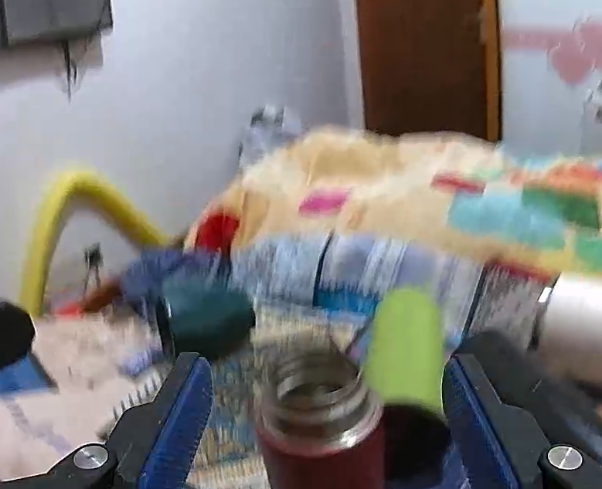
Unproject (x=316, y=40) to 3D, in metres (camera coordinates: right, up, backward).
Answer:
(0.078, 1.150, -2.529)

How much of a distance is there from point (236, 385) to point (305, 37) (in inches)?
93.96

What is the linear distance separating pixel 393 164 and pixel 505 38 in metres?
1.375

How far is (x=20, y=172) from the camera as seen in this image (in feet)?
3.896

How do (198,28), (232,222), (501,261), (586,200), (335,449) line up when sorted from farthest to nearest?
(198,28) → (232,222) → (586,200) → (501,261) → (335,449)

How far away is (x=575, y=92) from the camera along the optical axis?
5.824 ft

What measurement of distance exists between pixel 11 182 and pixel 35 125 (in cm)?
18.0

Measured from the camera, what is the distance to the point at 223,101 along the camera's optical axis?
1.935 m

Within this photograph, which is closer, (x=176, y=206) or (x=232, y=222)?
(x=232, y=222)

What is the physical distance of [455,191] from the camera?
74.9 cm

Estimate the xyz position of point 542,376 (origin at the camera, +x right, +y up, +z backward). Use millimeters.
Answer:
(156, -86, -274)

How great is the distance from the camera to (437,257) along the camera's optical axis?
62.9 centimetres

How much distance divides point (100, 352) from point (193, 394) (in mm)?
631

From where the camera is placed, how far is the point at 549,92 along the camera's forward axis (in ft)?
6.050

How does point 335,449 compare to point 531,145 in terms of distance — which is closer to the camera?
point 335,449

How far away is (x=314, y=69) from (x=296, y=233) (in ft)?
6.716

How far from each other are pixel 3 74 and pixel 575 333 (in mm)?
1401

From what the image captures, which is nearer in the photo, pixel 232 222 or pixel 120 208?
pixel 232 222

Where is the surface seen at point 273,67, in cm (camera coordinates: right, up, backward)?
(-14.0, 85.6, -221.0)

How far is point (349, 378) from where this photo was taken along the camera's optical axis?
0.203 meters

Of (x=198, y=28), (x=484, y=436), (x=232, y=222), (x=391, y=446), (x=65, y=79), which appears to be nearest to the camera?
(x=484, y=436)

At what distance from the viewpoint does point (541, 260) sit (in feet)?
1.952

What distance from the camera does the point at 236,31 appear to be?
1927mm
